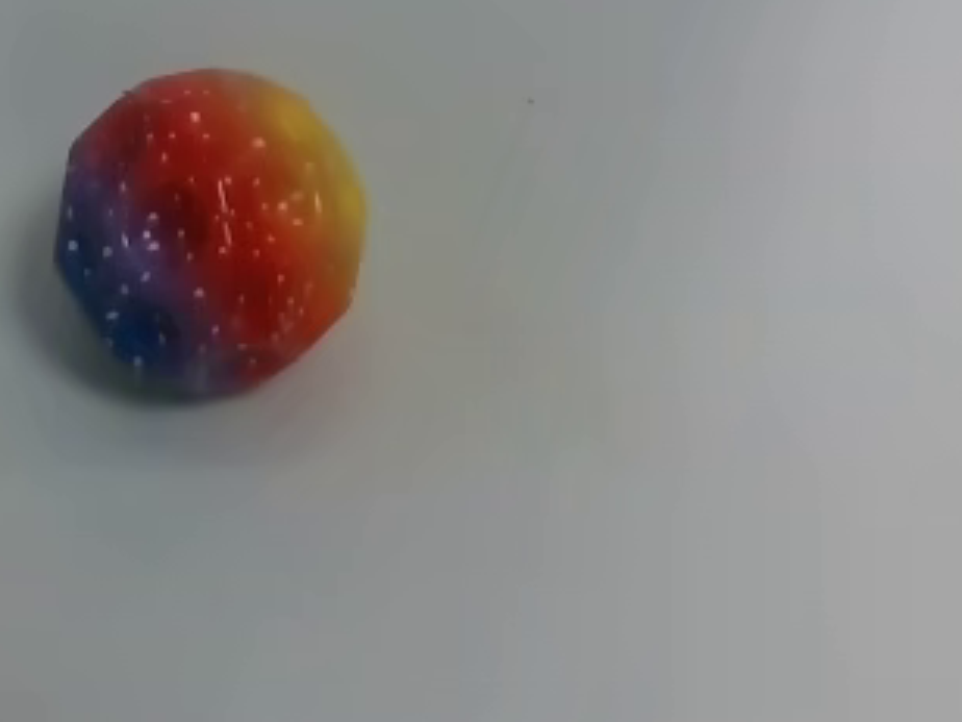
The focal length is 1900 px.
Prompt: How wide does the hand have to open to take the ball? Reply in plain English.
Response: My estimate is 6.4 centimetres.

